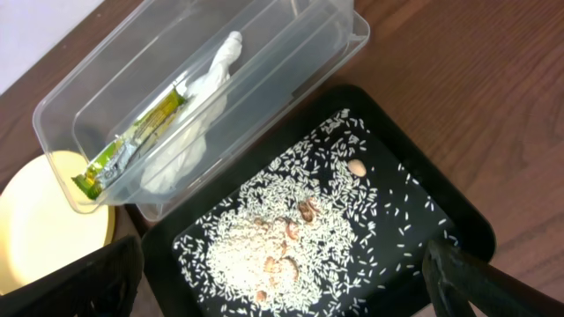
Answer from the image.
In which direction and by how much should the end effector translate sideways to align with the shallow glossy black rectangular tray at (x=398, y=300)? It comes to 10.2 cm right.
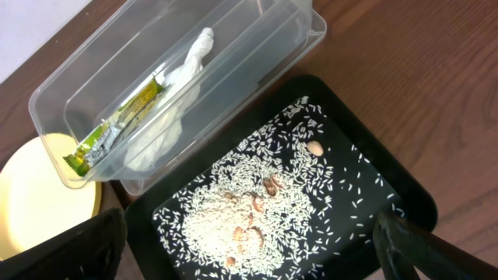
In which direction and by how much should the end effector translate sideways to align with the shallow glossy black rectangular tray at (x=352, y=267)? It comes to 10.2 cm right.
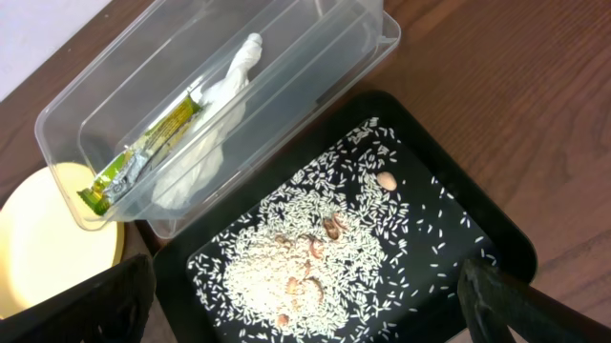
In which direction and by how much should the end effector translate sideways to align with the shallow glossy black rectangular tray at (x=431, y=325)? It comes to 10.2 cm right.
